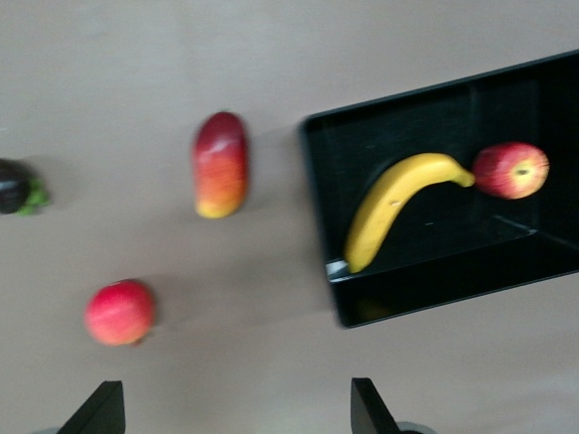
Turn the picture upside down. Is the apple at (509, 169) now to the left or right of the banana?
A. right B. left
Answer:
B
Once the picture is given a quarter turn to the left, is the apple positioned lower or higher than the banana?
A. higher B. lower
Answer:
A
